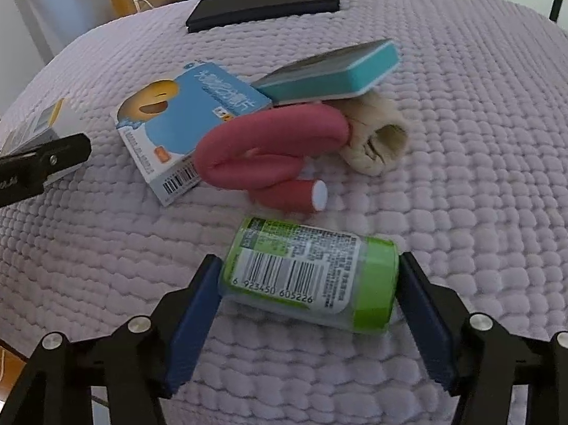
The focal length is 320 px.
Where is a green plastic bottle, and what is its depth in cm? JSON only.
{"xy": [311, 275], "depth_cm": 10.1}
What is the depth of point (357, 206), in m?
0.144
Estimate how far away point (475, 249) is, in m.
0.124
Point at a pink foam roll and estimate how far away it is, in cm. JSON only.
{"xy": [269, 156], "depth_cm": 13.0}
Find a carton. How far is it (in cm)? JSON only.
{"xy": [38, 125], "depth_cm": 14.4}
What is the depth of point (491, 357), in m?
0.058
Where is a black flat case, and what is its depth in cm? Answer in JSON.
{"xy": [264, 3], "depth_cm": 27.2}
